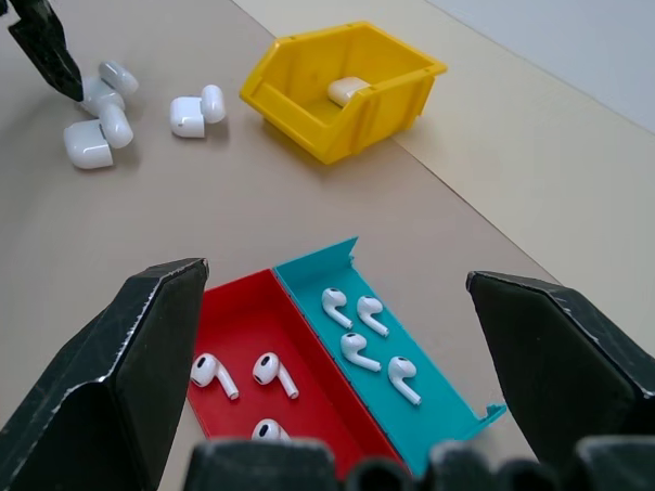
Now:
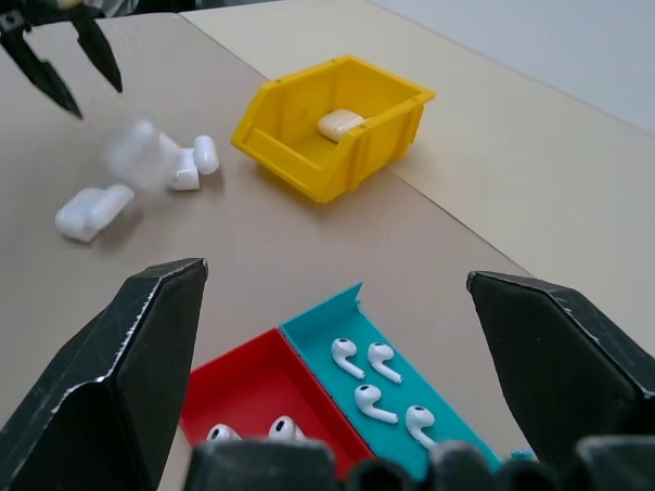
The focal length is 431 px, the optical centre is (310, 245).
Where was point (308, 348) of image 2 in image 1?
[300, 293]
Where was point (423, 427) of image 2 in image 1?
[404, 377]
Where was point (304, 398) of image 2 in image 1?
[291, 339]
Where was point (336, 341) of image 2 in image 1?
[327, 290]
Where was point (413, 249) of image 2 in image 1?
[410, 216]
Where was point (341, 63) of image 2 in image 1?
[356, 28]
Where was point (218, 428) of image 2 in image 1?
[204, 357]
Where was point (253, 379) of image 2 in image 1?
[243, 318]
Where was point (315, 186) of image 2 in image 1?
[319, 144]
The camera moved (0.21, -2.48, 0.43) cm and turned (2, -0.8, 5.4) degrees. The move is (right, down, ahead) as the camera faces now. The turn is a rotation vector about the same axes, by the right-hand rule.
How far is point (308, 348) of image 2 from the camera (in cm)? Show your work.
In image 1: (300, 293)
Lens distortion: small
Corrected for the turn = (300, 293) rotated by (-2, 0.8, -5.4) degrees = (311, 309)
Disparity in y = 309 − 348 = -39 px
Pixels from centre = 309 − 245 = 64 px
Depth = (focal length × move down − pixels from centre × move ahead) / disparity = (431 × (-2.48) − 64 × 0.43) / (-39) = (-1068.88 − 27.52) / (-39) = -1096.4 / (-39) = 28.1 cm
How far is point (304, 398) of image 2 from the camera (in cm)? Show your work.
In image 1: (291, 339)
Lens distortion: small
Corrected for the turn = (291, 339) rotated by (-2, 0.8, -5.4) degrees = (307, 356)
Disparity in y = 356 − 398 = -42 px
Pixels from centre = 356 − 245 = 111 px
Depth = (focal length × move down − pixels from centre × move ahead) / disparity = (431 × (-2.48) − 111 × 0.43) / (-42) = (-1068.88 − 47.73) / (-42) = -1116.61 / (-42) = 26.6 cm
